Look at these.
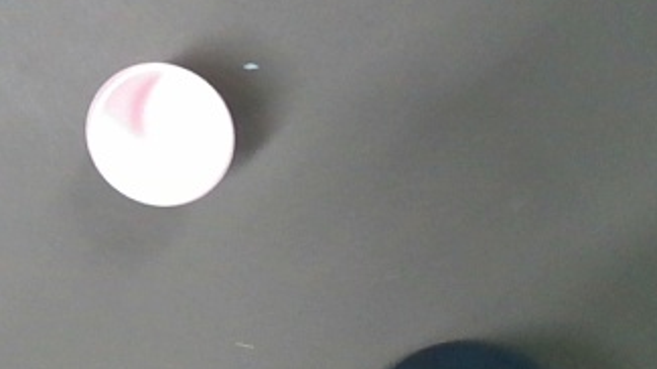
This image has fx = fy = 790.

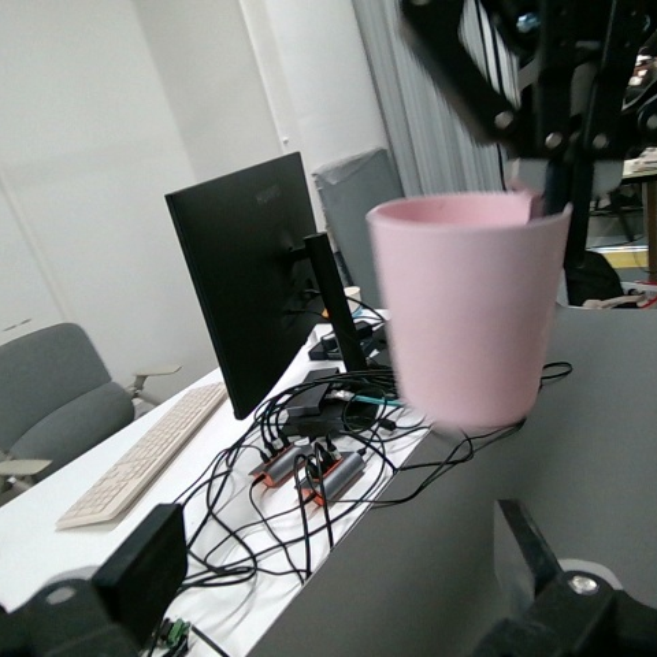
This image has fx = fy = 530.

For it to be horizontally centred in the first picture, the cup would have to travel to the right.
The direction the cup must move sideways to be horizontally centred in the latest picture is left.
